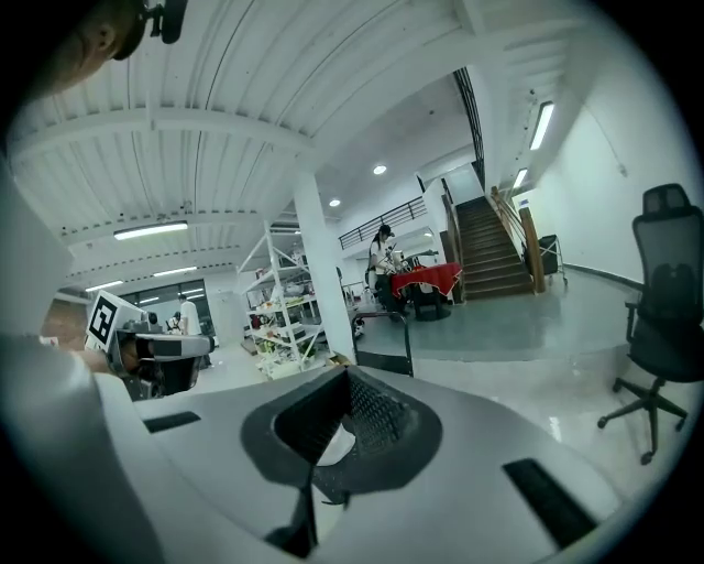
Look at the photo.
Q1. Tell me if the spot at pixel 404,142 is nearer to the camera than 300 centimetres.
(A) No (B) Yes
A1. (A)

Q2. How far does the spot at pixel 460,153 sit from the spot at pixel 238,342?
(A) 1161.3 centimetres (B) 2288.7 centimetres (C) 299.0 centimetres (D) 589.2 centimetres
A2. (A)

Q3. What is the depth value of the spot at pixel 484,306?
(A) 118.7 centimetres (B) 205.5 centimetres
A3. (B)

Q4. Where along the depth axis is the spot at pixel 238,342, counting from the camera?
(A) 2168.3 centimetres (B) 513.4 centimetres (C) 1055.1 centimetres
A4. (B)

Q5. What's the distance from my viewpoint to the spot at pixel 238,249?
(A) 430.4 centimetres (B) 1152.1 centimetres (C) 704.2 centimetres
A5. (A)

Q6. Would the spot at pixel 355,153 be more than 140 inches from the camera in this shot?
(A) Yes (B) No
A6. (A)

